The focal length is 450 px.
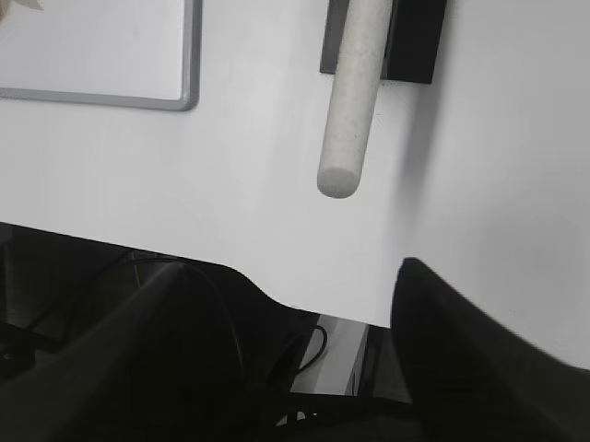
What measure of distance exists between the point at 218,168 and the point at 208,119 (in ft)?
0.125

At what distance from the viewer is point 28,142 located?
0.385 meters

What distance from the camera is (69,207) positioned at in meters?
0.389

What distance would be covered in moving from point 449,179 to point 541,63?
0.093m

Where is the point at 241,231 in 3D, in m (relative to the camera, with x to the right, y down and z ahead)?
(-0.045, 0.022, 0.362)

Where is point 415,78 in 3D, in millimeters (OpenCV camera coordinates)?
(81, -86, 311)

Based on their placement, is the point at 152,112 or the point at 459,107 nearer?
the point at 459,107

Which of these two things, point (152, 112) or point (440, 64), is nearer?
point (440, 64)

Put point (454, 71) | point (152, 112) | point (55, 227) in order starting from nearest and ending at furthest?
point (454, 71)
point (152, 112)
point (55, 227)

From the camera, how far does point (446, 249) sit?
33.3 cm

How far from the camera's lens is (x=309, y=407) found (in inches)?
16.19

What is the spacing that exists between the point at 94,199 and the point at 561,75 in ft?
1.186

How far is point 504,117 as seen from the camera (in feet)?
1.007

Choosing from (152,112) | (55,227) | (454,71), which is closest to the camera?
(454,71)

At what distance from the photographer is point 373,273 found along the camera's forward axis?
34.8 cm

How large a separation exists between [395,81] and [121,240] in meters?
0.257

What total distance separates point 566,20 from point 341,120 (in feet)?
0.669

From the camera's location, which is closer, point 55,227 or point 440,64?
point 440,64

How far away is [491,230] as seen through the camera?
32.4 cm

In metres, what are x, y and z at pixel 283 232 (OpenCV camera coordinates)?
(-0.010, 0.022, 0.355)

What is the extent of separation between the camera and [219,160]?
13.93 inches

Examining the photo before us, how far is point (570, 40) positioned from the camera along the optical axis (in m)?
0.290

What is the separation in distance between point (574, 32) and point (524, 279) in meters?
0.168
